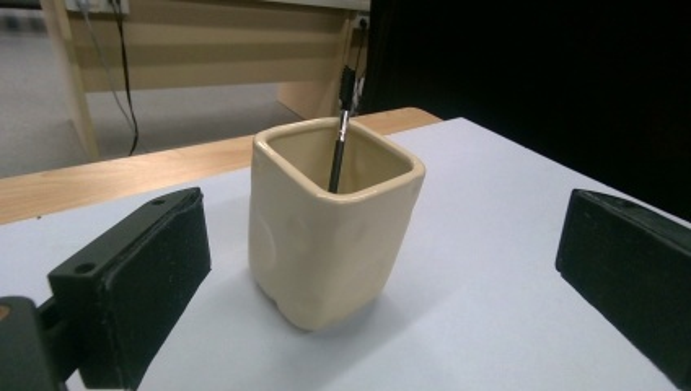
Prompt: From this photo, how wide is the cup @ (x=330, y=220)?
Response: about 0.096 m

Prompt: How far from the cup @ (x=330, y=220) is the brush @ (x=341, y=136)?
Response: about 0.078 m

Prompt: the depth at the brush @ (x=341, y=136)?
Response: about 0.229 m

